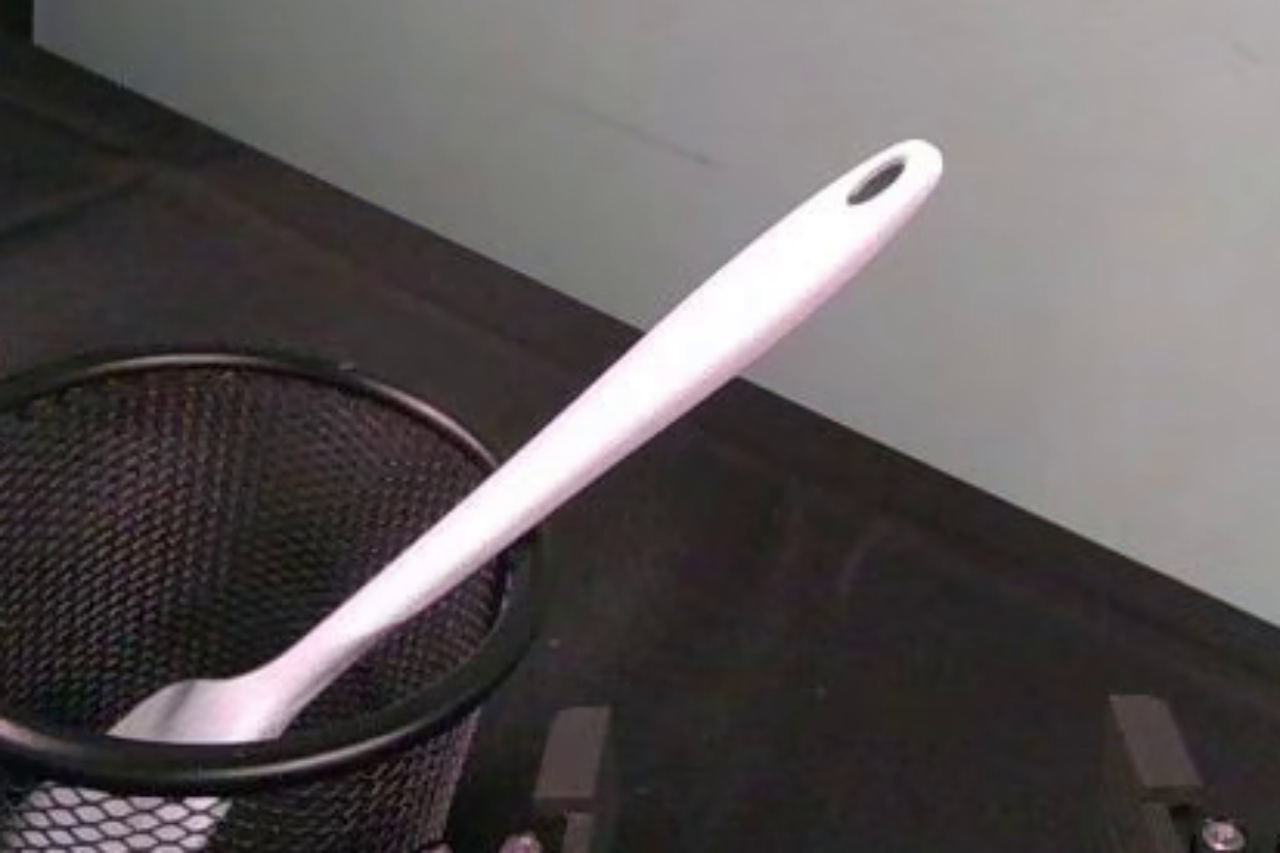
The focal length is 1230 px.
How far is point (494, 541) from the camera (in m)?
0.191
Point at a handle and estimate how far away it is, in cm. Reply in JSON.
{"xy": [760, 296], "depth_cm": 18.8}
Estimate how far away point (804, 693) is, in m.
0.334
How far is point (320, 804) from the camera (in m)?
0.158
